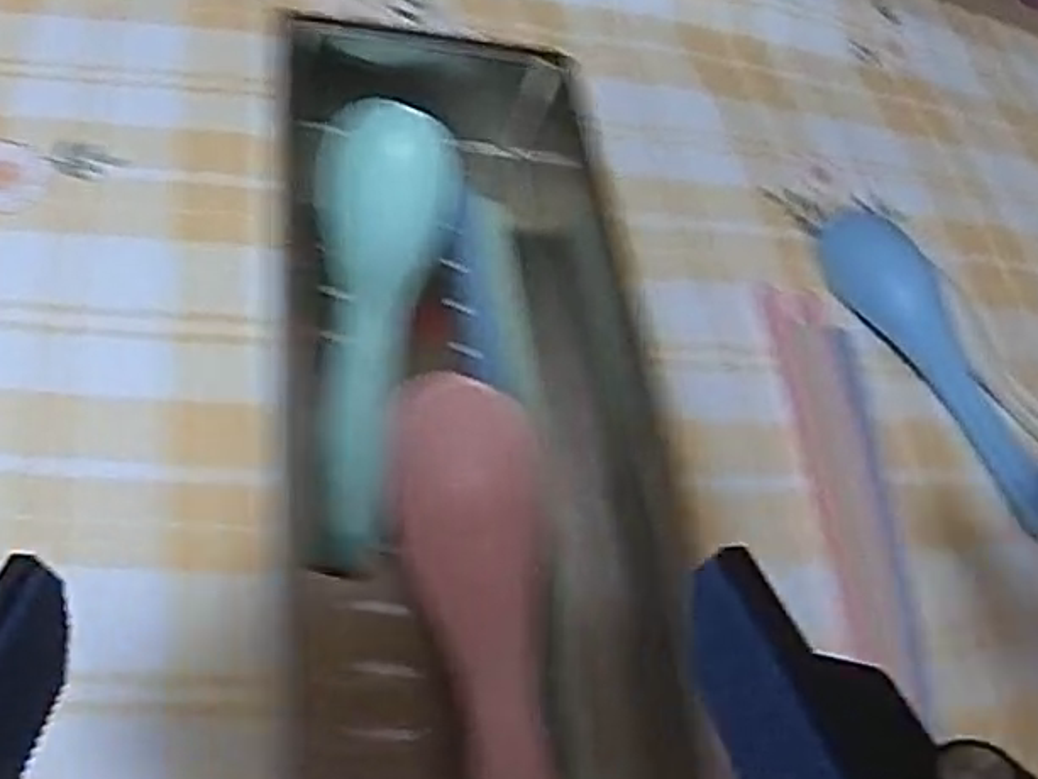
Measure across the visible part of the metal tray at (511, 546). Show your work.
Physical span ≈ 9.4 cm
Edges: (290, 552), (685, 543)
Span in the image = √((685 − 290)² + (552 − 543)²) = 395 px
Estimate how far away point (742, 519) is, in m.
0.282
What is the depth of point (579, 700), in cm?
23.5
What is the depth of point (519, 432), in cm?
25.9
